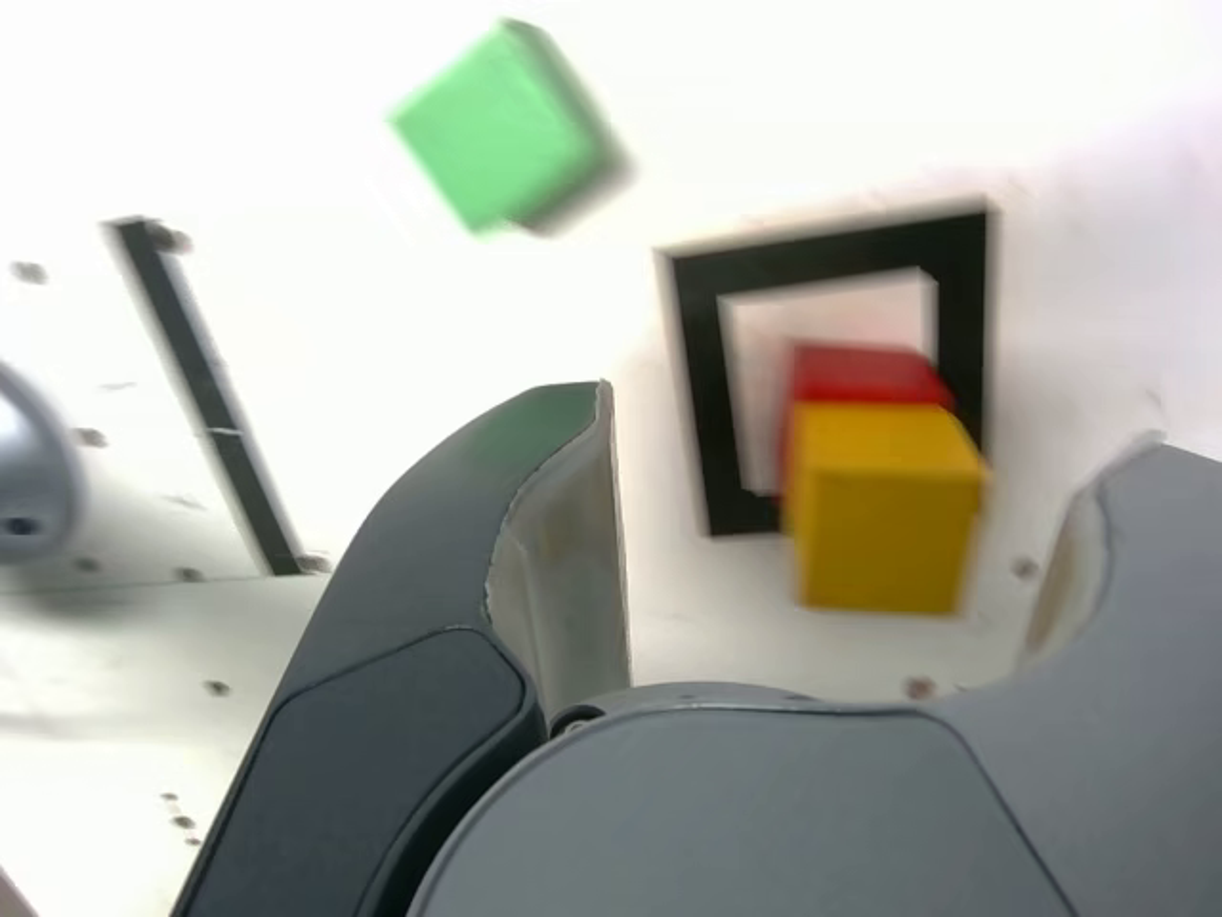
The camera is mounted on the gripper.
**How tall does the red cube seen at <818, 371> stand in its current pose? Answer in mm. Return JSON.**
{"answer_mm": 34}

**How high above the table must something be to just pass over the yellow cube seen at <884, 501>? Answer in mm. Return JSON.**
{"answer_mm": 75}

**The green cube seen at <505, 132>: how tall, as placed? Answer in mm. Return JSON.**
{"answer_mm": 41}

